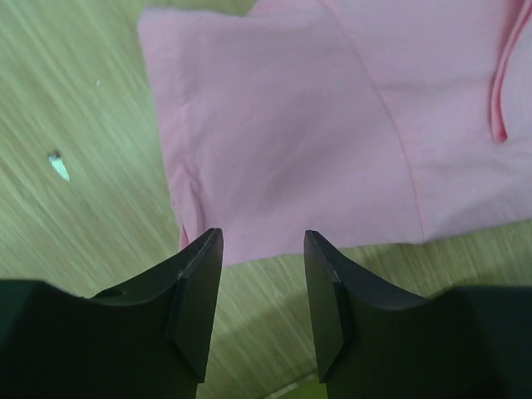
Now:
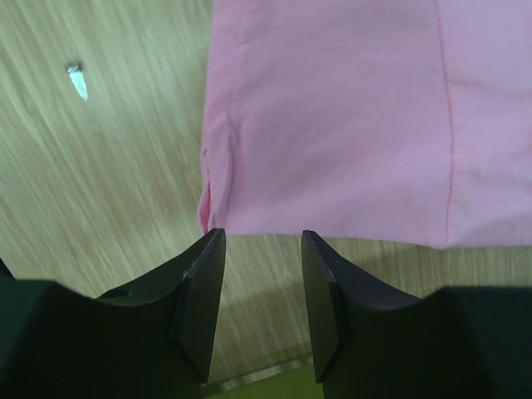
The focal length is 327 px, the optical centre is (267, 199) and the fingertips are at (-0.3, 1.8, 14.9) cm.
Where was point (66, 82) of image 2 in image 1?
[50, 170]
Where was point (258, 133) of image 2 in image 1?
[216, 175]
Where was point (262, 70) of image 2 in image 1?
[204, 121]
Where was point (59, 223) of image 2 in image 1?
[68, 285]
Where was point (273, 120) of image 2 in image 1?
[226, 160]
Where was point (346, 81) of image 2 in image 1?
[283, 111]
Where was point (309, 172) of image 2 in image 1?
[272, 197]
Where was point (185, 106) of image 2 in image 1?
[150, 168]
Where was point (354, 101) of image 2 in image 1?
[297, 126]
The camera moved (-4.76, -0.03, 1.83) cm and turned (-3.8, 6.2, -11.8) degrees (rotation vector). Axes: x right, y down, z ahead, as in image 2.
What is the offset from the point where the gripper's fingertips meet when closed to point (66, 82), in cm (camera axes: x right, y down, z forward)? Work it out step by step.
Match in image 1: (50, 170)
Lens distortion: small
With the camera's turn undone = (50, 170) rotated by (3.8, -6.2, 11.8) degrees = (6, 93)
Parallax in x = 6 − 66 = -60 px
Pixels from centre = 6 − 267 = -261 px
Depth = (focal length × move right − pixels from centre × move ahead) / parallax = (327 × (-4.76) − (-261) × 1.83) / (-60) = (-1556.52 − (-477.63)) / (-60) = -1078.89 / (-60) = 18.0 cm
Right of the camera = (x − centre x) × depth / focal length = (66 − 267) × 18.0 / 327 = -11.1 cm
Down from the camera = (y − centre y) × depth / focal length = (82 − 199) × 18.0 / 327 = -6.4 cm
Offset = (right, down, depth) − fingertips = (-11.1, -6.4, 18.0) − (-0.3, 1.8, 14.9) = (-10.8, -8.2, 3.1) cm
If I closed now, would that point be between the fingertips? no
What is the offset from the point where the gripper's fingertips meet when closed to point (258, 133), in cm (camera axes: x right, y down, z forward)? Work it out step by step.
Match in image 1: (216, 175)
Lens distortion: small
With the camera's turn undone = (216, 175) rotated by (3.8, -6.2, 11.8) degrees = (187, 138)
Parallax in x = 187 − 258 = -71 px
Pixels from centre = 187 − 267 = -80 px
Depth = (focal length × move right − pixels from centre × move ahead) / parallax = (327 × (-4.76) − (-80) × 1.83) / (-71) = (-1556.52 − (-146.4)) / (-71) = -1410.12 / (-71) = 19.9 cm
Right of the camera = (x − centre x) × depth / focal length = (258 − 267) × 19.9 / 327 = -0.5 cm
Down from the camera = (y − centre y) × depth / focal length = (133 − 199) × 19.9 / 327 = -4.0 cm
Offset = (right, down, depth) − fingertips = (-0.5, -4.0, 19.9) − (-0.3, 1.8, 14.9) = (-0.2, -5.8, 5.0) cm
If I closed now, would that point be between the fingertips? no
